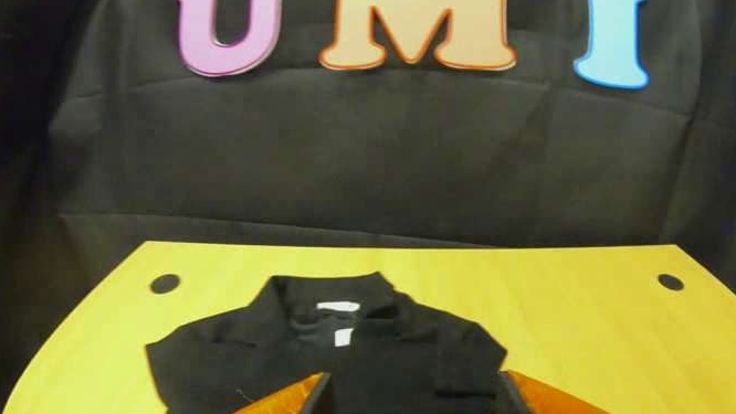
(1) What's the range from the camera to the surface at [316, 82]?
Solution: About 610 mm.
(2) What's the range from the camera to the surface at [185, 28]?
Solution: About 608 mm.
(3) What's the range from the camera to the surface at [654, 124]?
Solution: About 462 mm.
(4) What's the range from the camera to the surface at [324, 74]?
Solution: About 601 mm.
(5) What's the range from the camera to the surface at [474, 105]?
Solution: About 560 mm.
